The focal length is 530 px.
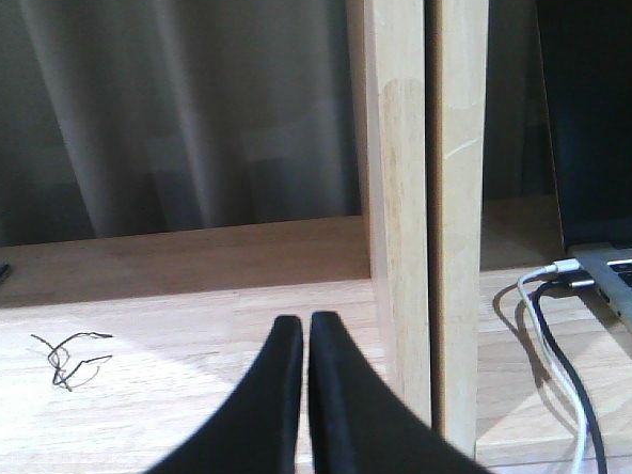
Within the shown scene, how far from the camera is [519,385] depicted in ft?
1.078

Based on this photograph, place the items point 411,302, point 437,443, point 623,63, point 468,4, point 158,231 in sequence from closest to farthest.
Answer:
1. point 437,443
2. point 468,4
3. point 411,302
4. point 623,63
5. point 158,231

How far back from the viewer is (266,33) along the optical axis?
55.3 cm

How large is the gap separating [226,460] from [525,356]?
1.058 ft

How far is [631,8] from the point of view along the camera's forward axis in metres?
0.415

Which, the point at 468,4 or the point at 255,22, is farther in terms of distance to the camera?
the point at 255,22

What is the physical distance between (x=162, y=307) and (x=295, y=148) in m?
0.254

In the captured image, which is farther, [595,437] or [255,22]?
[255,22]

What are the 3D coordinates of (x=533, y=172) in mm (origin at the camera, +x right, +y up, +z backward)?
(239, 71, -589)

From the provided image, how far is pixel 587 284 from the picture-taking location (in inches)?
15.49

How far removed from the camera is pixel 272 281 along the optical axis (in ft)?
1.522

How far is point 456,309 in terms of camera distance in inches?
9.90

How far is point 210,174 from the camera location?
0.619m

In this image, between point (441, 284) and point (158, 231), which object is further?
point (158, 231)

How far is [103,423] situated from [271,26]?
0.410 m

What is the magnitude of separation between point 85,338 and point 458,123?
0.338m

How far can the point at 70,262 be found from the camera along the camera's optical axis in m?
0.540

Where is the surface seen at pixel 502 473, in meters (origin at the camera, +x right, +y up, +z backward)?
(0.103, -0.131, -0.303)

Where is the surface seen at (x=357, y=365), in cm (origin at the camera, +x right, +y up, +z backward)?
(0.7, -2.2, -9.3)

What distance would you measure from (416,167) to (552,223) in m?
0.339

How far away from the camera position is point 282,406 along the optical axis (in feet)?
0.265

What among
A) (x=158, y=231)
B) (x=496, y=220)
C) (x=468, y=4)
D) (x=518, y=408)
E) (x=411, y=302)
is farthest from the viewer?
(x=158, y=231)

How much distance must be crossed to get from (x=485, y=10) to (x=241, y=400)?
0.170 meters
